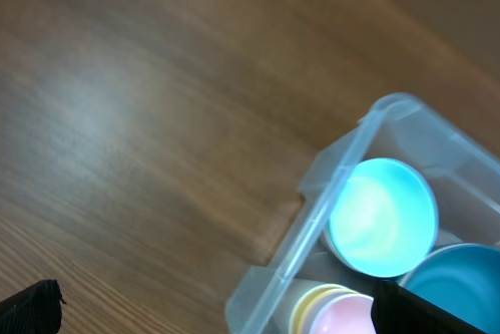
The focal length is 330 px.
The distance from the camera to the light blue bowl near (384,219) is 37.6 cm.
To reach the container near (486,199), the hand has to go right.
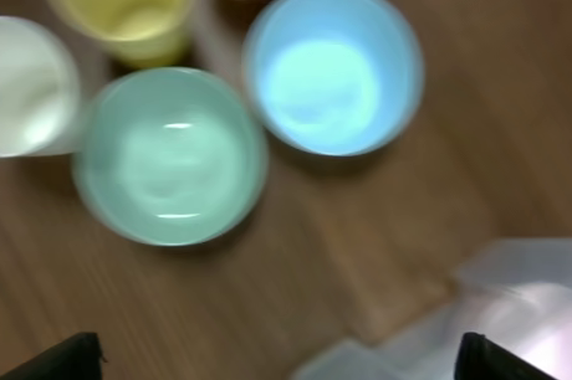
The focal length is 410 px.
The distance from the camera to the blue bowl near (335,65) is 32.8 cm.
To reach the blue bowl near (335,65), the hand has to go right.
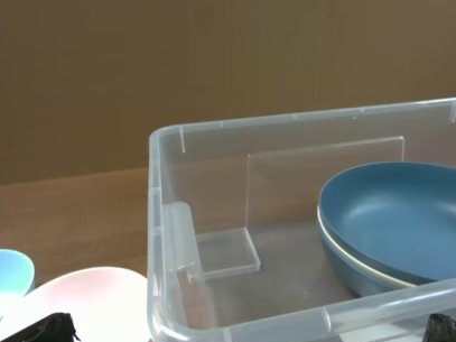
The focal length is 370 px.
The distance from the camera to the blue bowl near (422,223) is 39.0 cm.
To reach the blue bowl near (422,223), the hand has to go right.
